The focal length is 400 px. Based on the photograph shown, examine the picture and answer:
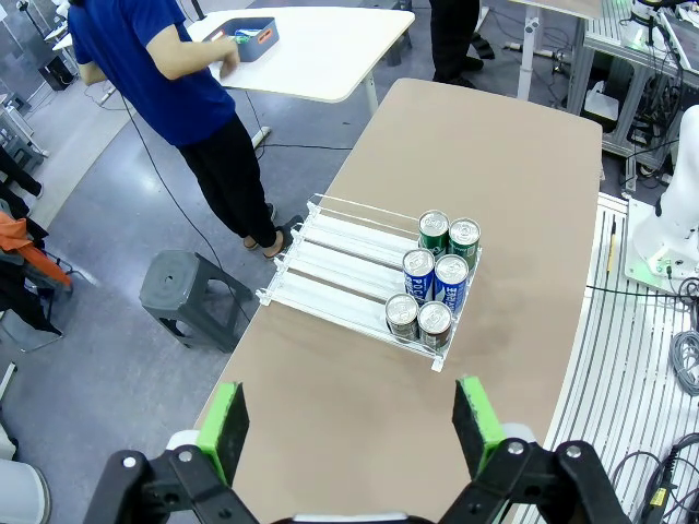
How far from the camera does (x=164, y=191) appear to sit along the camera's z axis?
230.8 cm

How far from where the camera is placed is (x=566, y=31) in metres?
2.447

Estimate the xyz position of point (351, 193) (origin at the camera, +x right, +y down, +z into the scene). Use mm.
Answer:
(0, -159, 869)

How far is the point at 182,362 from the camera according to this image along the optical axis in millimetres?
1716

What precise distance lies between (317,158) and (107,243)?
4.766 ft

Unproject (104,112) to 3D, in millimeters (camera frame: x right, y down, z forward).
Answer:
(-2437, -1504, 3154)

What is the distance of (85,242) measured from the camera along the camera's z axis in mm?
2258

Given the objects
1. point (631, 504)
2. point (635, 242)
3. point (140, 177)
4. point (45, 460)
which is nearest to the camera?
point (631, 504)

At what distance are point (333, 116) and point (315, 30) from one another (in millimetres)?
1005

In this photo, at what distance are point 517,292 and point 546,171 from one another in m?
0.315

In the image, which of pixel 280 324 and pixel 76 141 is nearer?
pixel 280 324

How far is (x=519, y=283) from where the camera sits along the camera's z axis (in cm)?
69.9

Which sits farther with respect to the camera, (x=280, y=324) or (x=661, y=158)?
(x=661, y=158)

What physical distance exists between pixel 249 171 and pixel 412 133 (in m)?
0.716

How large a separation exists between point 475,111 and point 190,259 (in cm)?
113.4

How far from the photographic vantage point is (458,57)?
6.551 ft

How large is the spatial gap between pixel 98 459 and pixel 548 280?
2070mm

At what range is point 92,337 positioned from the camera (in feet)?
6.147

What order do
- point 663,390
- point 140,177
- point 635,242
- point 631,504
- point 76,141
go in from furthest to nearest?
point 76,141 → point 140,177 → point 635,242 → point 663,390 → point 631,504

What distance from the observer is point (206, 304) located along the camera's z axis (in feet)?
5.929

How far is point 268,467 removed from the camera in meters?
0.622

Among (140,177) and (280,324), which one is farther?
(140,177)

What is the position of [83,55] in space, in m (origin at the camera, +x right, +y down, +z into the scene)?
(-0.865, -0.680, 0.932)
